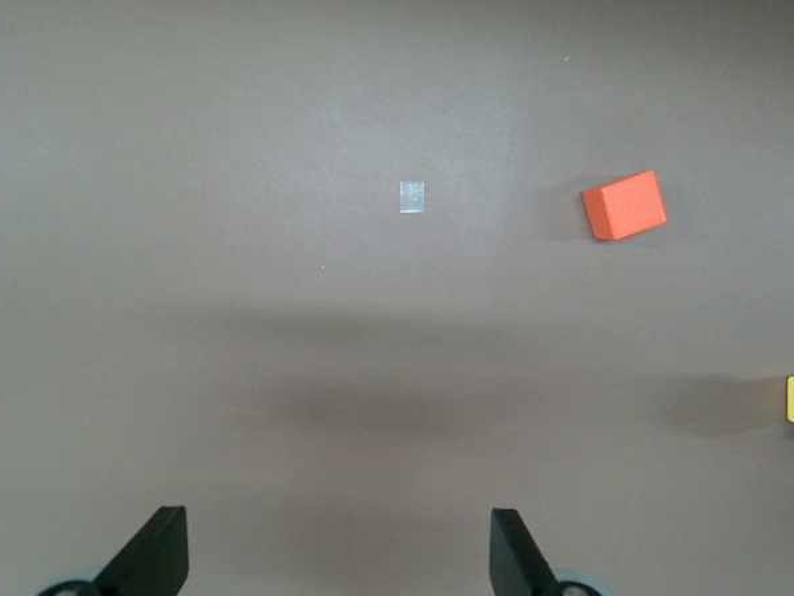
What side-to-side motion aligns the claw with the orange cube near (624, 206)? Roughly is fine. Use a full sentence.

The lateral shift required before the jaws line up with the orange cube near (624, 206) is 237 mm to the right.

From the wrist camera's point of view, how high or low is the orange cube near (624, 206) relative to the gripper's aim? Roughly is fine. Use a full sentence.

Viewed through the wrist-mounted camera, the orange cube near (624, 206) is displaced vertically from the gripper's boresight by 142 mm up.

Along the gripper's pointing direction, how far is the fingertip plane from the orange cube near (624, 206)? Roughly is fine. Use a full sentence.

The gripper's remaining advance to be level with the orange cube near (624, 206) is 312 mm.

